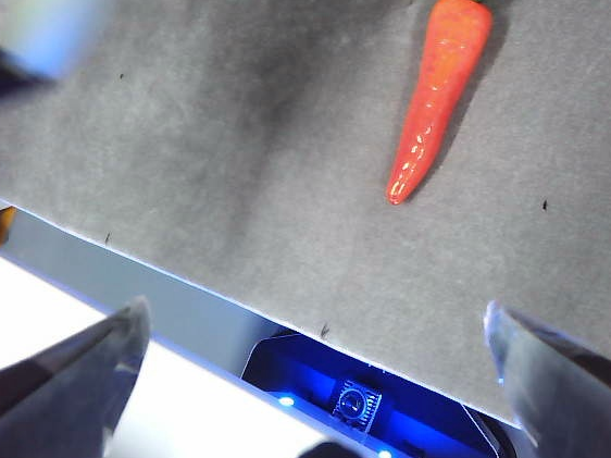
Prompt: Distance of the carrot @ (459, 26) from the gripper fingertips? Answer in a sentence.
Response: The Euclidean distance from the gripper fingertips to the carrot @ (459, 26) is 246 mm.

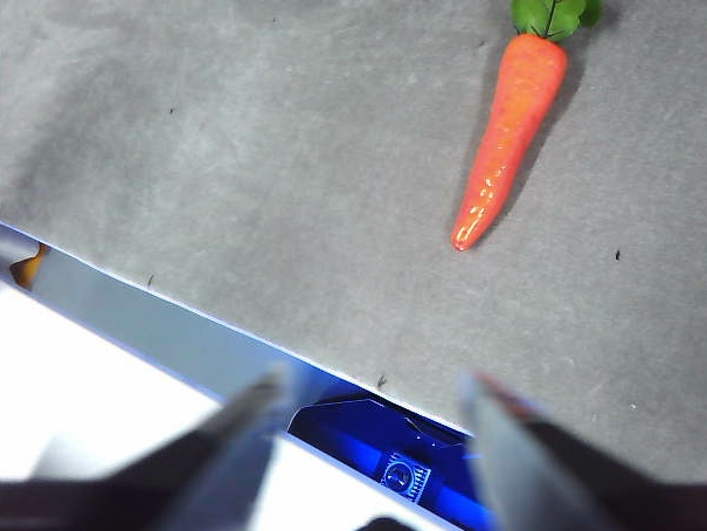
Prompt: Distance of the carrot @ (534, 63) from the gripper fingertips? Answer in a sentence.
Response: The Euclidean distance from the gripper fingertips to the carrot @ (534, 63) is 262 mm.

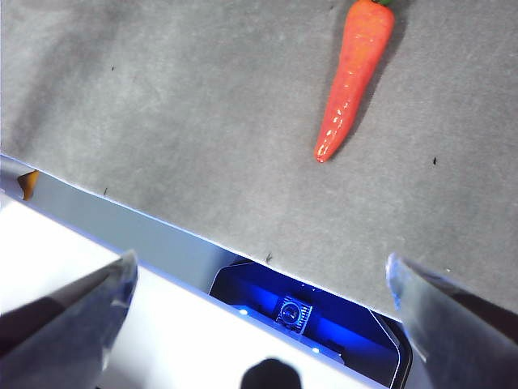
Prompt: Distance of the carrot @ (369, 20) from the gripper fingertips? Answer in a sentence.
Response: The Euclidean distance from the gripper fingertips to the carrot @ (369, 20) is 251 mm.

